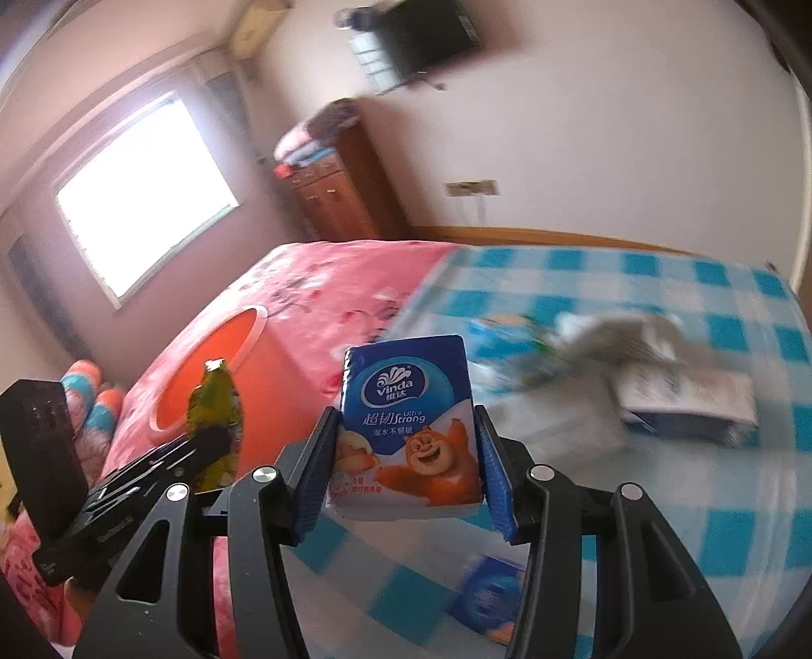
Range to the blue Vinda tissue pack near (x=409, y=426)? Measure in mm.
107 millimetres

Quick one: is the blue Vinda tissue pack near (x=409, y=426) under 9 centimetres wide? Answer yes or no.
Yes

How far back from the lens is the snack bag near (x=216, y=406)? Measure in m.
0.15 metres

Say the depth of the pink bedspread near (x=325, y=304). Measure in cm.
84 centimetres

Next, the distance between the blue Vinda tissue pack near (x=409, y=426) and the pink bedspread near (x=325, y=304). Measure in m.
0.78 metres

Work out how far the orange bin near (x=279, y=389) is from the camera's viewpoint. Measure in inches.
13 inches

